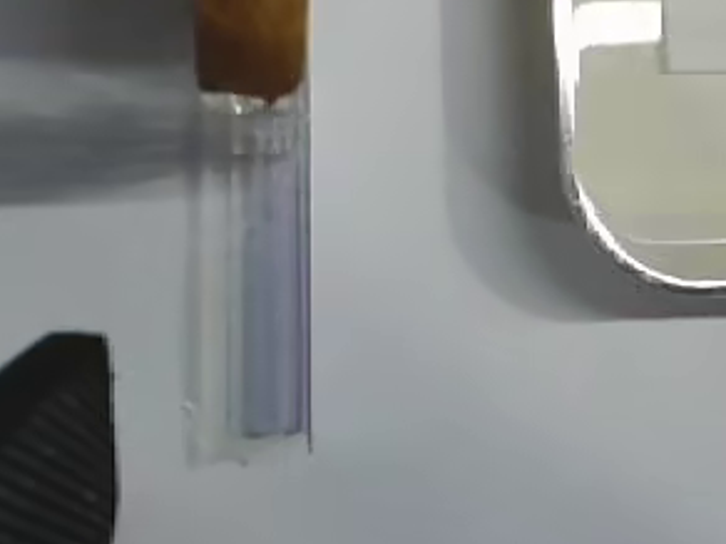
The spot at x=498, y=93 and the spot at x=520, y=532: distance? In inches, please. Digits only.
3.9

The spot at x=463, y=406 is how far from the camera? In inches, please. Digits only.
11.0

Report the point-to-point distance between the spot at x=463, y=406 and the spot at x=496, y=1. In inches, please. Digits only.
3.7

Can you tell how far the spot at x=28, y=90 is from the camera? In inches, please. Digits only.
10.5

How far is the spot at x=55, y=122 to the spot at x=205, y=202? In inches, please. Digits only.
1.4

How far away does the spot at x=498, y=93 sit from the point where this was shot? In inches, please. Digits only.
11.0

